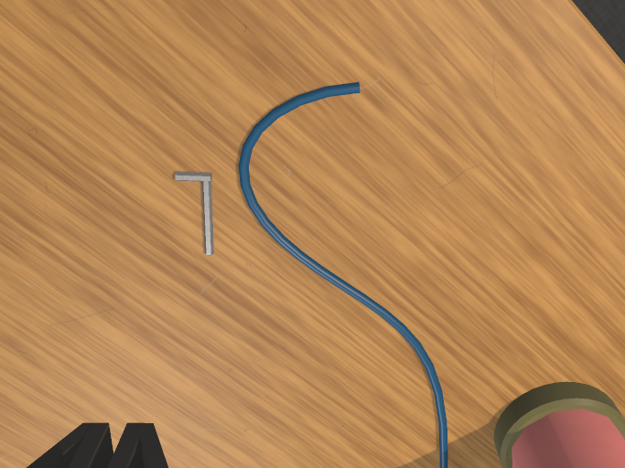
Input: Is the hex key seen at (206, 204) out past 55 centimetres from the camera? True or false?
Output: false
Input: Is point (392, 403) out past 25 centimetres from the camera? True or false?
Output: true
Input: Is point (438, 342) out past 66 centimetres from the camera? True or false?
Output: false
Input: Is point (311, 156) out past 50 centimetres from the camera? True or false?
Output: false
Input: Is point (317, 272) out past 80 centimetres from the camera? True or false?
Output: false
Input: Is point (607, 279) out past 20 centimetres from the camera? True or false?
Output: true
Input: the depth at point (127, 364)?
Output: 42.0 centimetres
